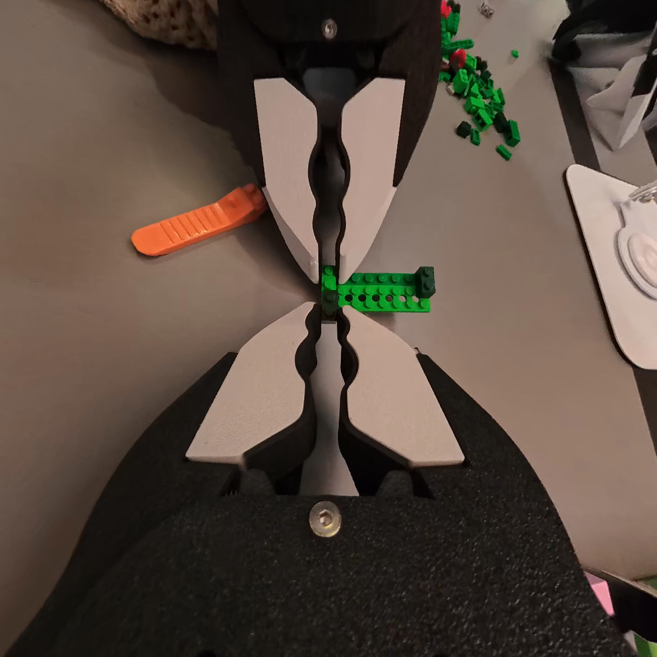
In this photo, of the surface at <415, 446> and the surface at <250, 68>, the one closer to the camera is the surface at <415, 446>.
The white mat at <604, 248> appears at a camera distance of 0.278 meters.
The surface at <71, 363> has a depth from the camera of 0.119 meters.
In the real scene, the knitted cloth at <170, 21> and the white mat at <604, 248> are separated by 0.401 meters, point to point.
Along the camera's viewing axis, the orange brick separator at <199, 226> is 0.148 meters out.
